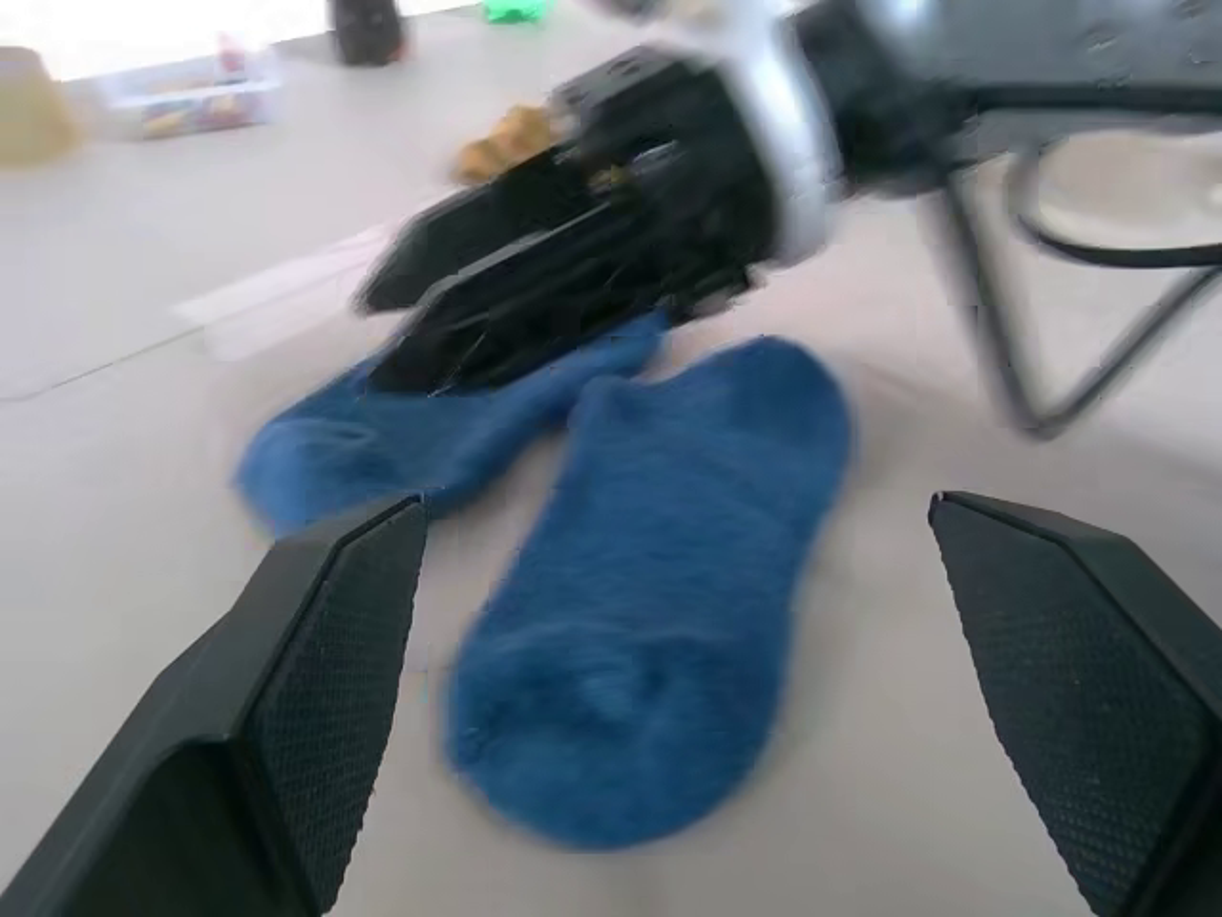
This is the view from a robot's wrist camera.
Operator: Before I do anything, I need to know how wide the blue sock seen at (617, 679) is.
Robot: ~7 centimeters
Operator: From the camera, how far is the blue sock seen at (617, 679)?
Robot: ~17 centimeters
